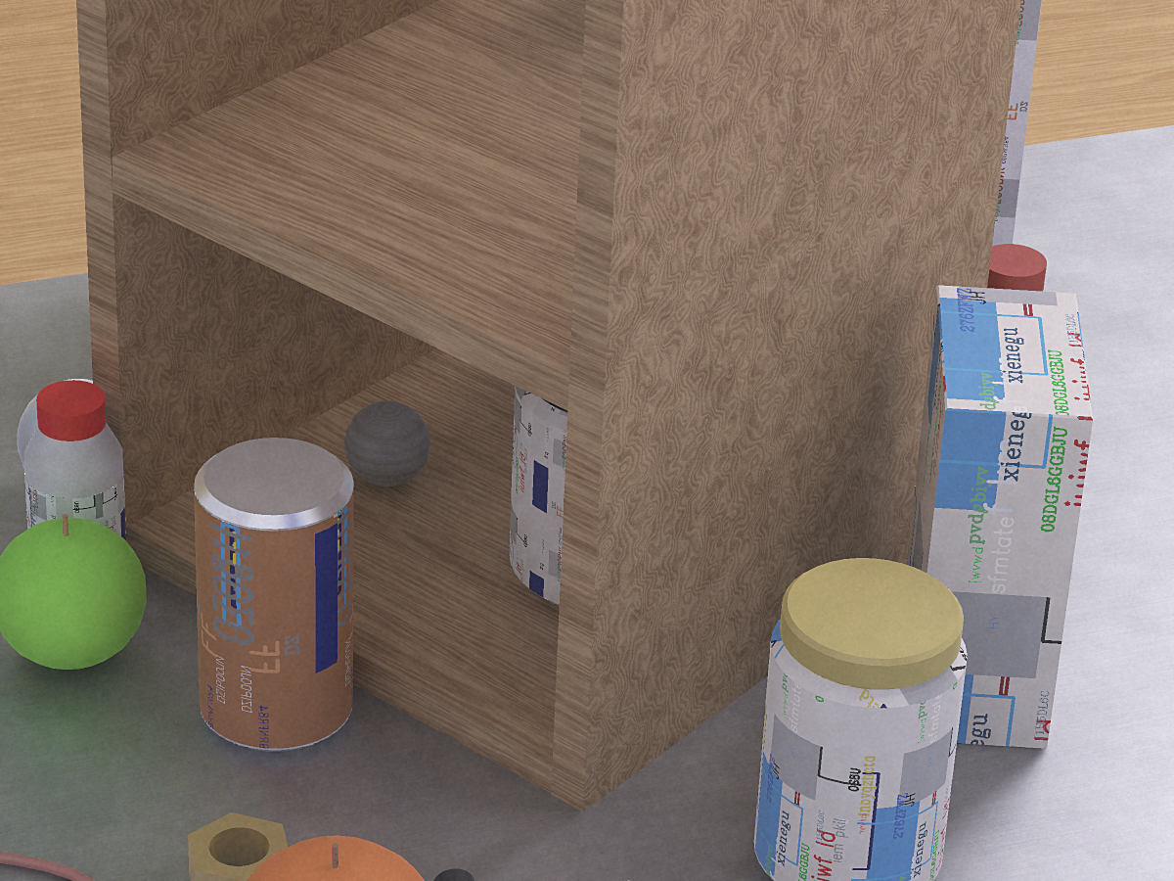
the depth at the box at x=1004, y=494 (meters)? Just the number. Answer: 1.45
the depth at pixel x=1100, y=707 (meters)? Just the number. Answer: 1.55
the depth at the ball at x=386, y=443 (meters)? Just the number. Answer: 1.62
